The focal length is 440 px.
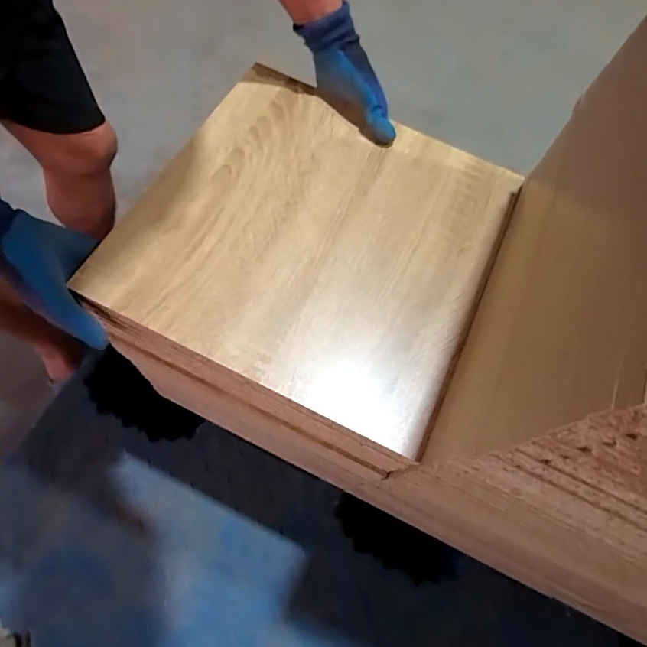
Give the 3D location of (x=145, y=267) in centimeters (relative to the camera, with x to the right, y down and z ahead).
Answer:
(-17.6, -5.6, 43.9)

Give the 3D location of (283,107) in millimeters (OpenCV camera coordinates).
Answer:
(-50, -267, 548)

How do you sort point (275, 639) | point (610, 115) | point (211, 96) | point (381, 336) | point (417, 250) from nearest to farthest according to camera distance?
point (610, 115) < point (381, 336) < point (417, 250) < point (275, 639) < point (211, 96)

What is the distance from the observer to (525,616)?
0.724m

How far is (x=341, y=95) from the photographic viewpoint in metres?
0.536

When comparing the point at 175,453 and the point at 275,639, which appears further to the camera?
the point at 175,453

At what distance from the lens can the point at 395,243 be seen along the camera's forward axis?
0.483 meters

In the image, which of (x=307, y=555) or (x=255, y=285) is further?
(x=307, y=555)

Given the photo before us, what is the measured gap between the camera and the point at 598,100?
0.369 m

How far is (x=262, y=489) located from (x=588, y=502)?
2.019 ft

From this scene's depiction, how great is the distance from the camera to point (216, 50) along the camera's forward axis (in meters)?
1.444

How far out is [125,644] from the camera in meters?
0.674

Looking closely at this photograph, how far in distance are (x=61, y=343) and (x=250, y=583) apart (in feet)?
1.878

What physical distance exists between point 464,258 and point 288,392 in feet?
0.795

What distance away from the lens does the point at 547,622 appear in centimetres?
72.1

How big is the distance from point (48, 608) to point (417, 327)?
715 millimetres

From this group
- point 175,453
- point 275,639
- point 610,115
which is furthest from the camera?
point 175,453

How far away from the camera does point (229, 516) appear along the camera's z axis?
76.0 cm

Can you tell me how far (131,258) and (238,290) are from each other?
0.367 feet

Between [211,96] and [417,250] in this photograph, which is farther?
[211,96]

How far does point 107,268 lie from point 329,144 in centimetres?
28.7

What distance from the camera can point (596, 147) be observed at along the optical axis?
14.13 inches

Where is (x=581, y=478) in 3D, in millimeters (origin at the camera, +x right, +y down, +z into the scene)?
(131, 79, 225)
